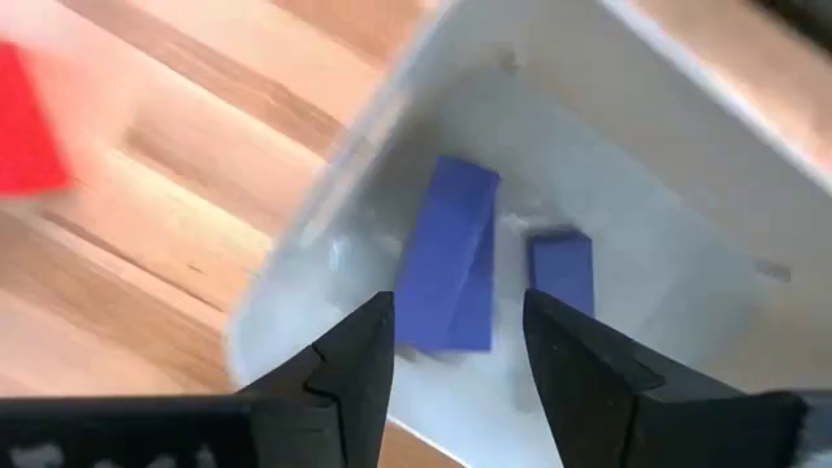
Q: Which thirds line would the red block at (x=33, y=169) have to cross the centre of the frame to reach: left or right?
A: right
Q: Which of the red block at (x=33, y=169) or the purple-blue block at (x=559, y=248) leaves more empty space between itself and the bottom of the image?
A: the red block
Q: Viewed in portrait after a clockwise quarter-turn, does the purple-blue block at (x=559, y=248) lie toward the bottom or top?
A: bottom
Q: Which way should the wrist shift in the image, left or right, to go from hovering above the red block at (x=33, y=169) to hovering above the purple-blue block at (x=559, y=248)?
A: right
